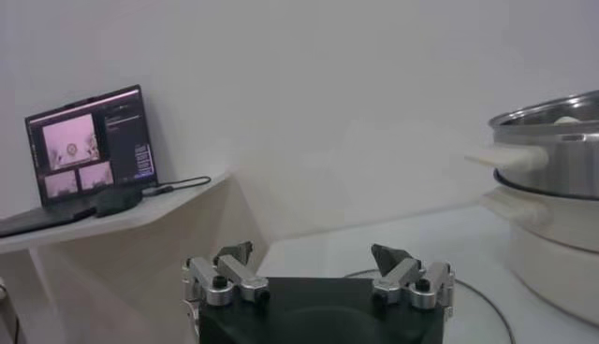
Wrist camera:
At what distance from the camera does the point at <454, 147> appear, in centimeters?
The camera sees the point at <454, 147> at a depth of 68.7 centimeters.
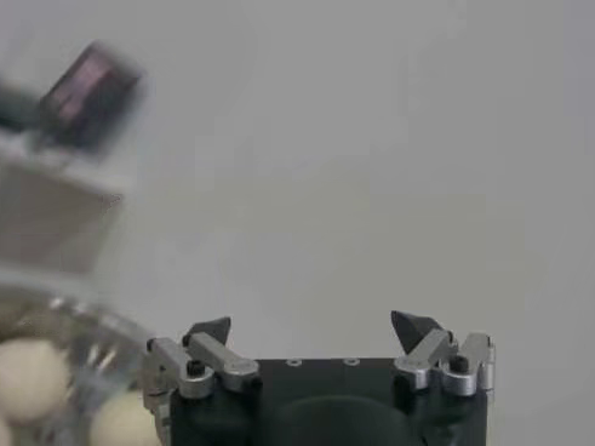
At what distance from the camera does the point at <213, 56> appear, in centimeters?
The camera sees the point at <213, 56> at a depth of 93.4 centimeters.
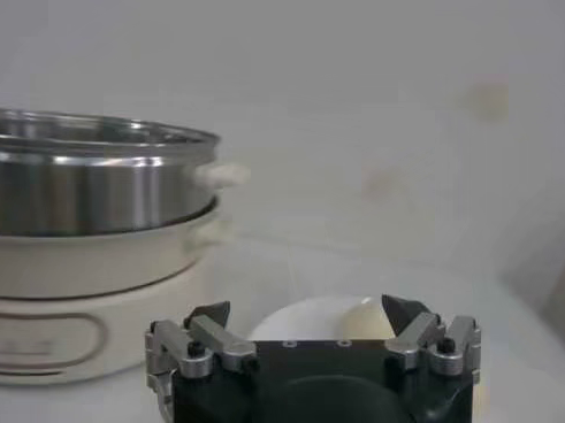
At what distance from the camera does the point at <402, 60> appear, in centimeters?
The camera sees the point at <402, 60> at a depth of 65.8 centimeters.
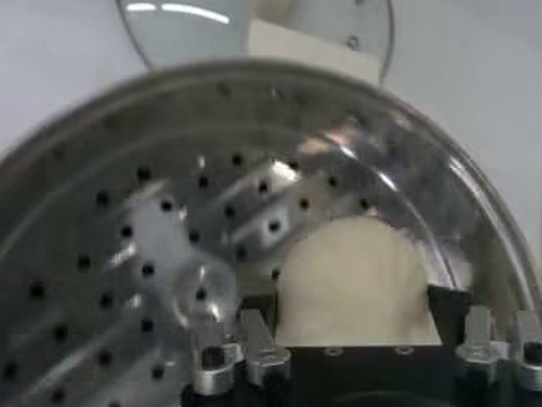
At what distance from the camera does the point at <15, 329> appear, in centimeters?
The camera sees the point at <15, 329> at a depth of 25.5 centimeters.
